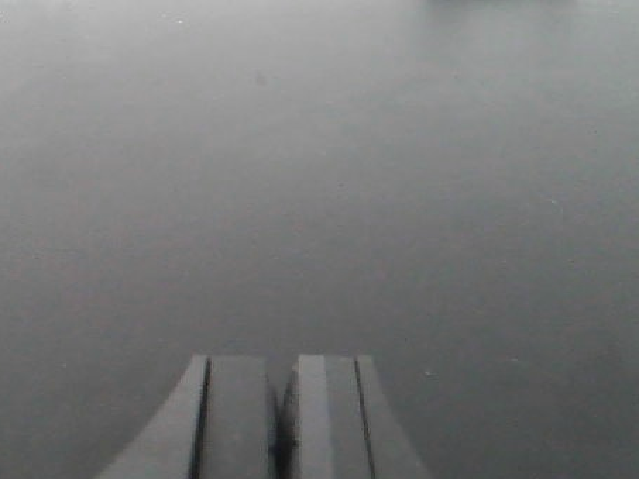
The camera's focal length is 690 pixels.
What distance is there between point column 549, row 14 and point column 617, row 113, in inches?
8.0 inches

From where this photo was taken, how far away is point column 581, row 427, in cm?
27.3 centimetres

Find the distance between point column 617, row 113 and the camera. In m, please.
0.494 metres

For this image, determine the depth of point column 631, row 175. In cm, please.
42.7 centimetres

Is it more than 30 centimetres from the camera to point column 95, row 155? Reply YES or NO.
YES

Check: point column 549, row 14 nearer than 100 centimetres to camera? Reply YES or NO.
YES

